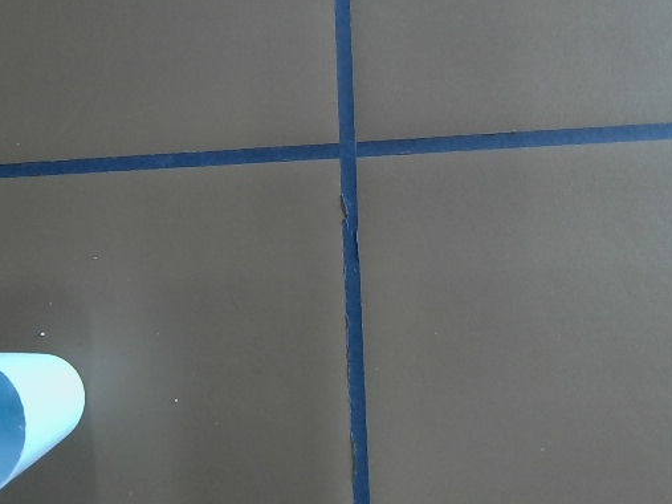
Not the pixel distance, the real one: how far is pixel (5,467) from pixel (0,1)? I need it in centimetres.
30.8 centimetres
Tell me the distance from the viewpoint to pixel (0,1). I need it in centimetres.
41.3 centimetres
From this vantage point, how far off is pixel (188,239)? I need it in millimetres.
397 millimetres
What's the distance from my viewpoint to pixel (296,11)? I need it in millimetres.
397 millimetres
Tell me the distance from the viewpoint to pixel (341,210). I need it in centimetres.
39.0 centimetres
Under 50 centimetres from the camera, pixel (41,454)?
yes
